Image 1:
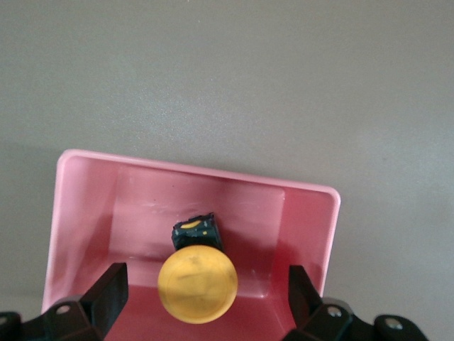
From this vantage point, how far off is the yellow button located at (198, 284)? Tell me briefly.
Looks like 131 mm.
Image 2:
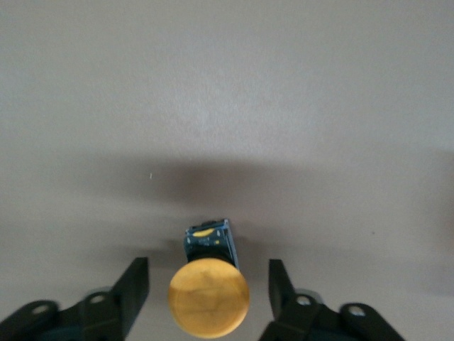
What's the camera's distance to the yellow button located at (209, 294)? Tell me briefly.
The depth is 128 mm.
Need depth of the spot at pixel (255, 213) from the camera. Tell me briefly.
Around 204 mm.
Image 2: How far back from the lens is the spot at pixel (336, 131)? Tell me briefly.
It's 201 mm away.
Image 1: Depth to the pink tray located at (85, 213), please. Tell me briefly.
157 mm, roughly.
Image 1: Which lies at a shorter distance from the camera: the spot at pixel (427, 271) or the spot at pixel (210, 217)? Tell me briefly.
That would be the spot at pixel (210, 217).
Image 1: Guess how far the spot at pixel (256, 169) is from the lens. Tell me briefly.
Estimated at 213 mm.
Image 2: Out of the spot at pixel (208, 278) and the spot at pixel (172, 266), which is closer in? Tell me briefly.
Closer: the spot at pixel (208, 278)
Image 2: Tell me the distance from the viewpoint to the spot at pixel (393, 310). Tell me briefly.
215 mm or so.
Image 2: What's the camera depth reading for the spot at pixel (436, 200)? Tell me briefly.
Depth: 208 mm.
